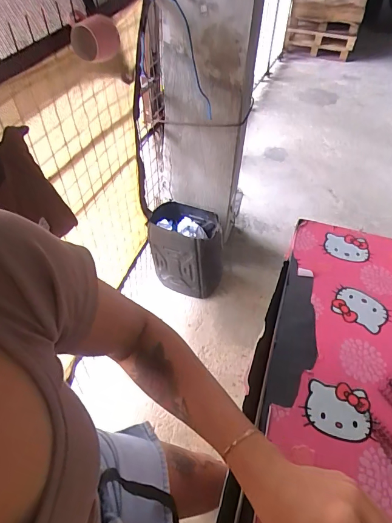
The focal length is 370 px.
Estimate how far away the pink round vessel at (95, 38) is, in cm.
83.8
